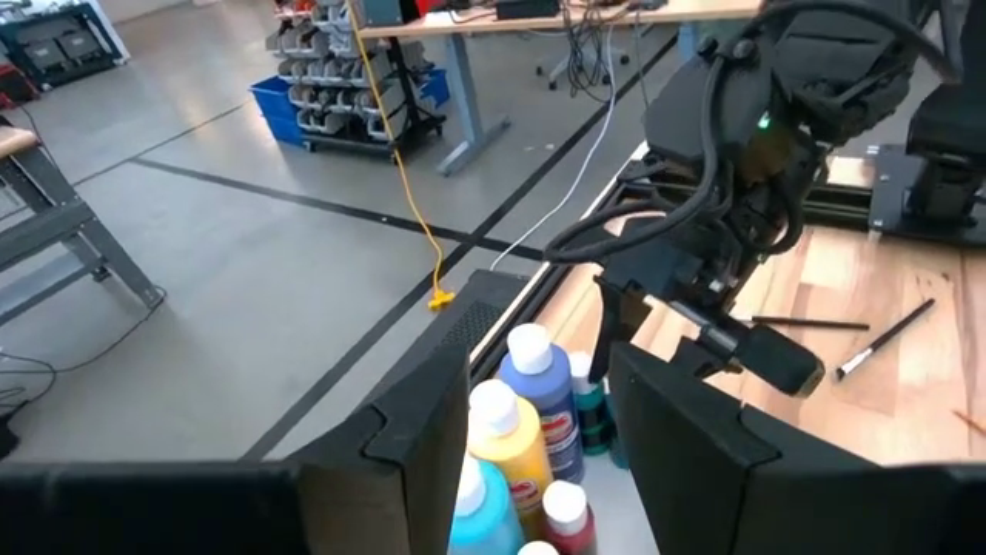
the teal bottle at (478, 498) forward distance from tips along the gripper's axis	11.1 centimetres.
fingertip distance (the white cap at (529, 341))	21.6 centimetres.
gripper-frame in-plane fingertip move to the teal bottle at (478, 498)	2.0 centimetres to the left; 14.1 centimetres down.
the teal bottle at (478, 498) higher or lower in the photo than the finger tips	Lower.
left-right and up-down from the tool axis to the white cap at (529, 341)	1.0 centimetres to the right; 9.1 centimetres down.
